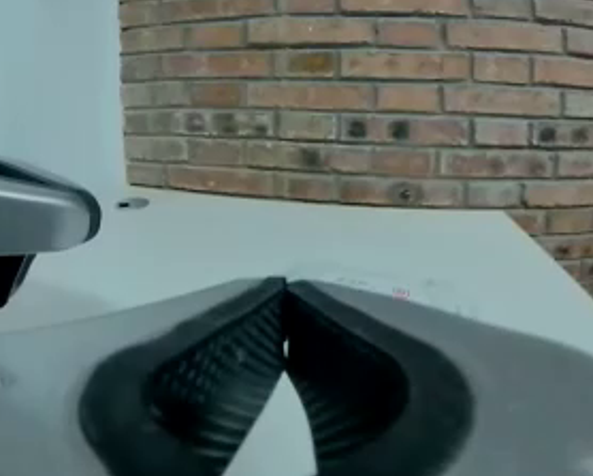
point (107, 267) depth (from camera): 0.408 m.
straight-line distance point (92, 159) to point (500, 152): 0.815 m.
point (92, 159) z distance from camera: 0.592 m.
